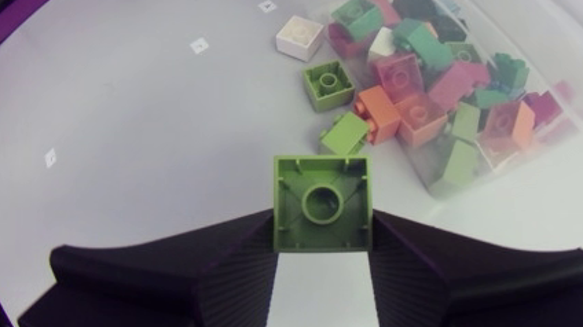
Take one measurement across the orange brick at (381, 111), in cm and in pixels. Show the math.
True size ~ 2.4 cm
Endpoints: (364, 120), (394, 106)
Size in pixels = sqrt((394 - 364)**2 + (120 - 106)**2) = 33 px
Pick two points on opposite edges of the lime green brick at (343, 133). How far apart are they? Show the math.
True size ~ 3.0 cm
Endpoints: (322, 133), (366, 133)
Size in pixels = 366 - 322 = 44 px
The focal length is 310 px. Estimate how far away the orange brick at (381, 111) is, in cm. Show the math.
Distance = focal length * true size / size in pixels = 310 * 2.4 / 33 = 22.5 cm
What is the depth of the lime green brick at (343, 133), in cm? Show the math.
Distance = focal length * true size / size in pixels = 310 * 3.0 / 44 = 21.1 cm
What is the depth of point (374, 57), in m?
0.228
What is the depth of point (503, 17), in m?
0.311
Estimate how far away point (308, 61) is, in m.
0.277
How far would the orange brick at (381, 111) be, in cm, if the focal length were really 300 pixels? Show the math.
Distance = focal length * true size / size in pixels = 300 * 2.4 / 33 = 21.8 cm
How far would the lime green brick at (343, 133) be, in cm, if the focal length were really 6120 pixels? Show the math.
Distance = focal length * true size / size in pixels = 6120 * 3.0 / 44 = 417.3 cm
